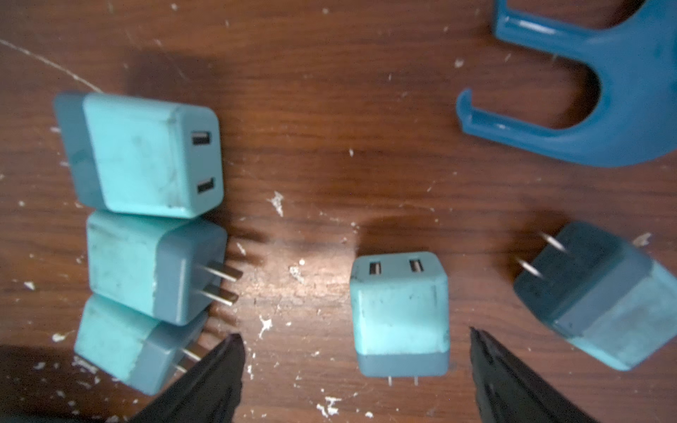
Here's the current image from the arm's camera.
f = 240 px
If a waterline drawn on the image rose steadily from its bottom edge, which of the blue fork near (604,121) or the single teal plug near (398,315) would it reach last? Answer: the blue fork
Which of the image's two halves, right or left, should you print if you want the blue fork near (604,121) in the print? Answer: right
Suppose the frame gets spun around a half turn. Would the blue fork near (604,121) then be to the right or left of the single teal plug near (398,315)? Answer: left
